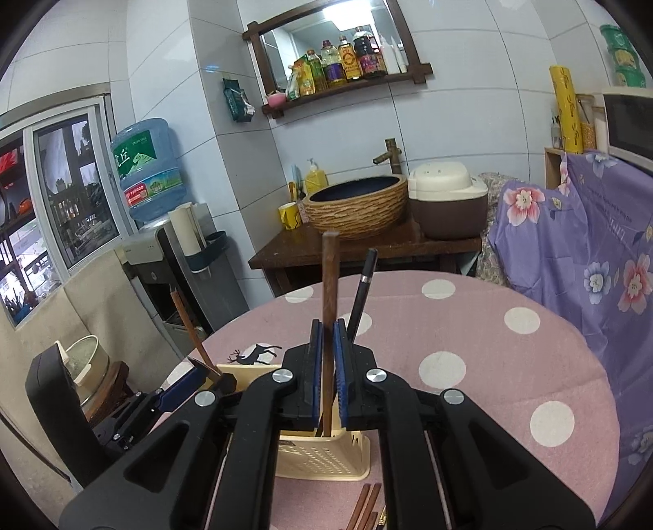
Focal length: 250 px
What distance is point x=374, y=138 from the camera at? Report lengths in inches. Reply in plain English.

Seen from the camera, point x=374, y=138 lies at a depth of 38.5in.

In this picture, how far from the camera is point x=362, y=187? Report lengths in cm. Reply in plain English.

Point x=362, y=187 sits 97.2cm from the camera.

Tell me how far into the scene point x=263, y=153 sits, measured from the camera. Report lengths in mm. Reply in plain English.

From the lens, point x=263, y=153 is about 1025mm away.

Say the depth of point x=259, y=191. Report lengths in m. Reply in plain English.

From where the picture was taken, point x=259, y=191 is about 0.998m away.

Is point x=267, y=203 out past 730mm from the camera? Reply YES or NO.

YES.

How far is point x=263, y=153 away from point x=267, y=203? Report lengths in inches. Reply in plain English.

The actual distance between point x=263, y=153 and point x=267, y=203 is close to 9.3in.

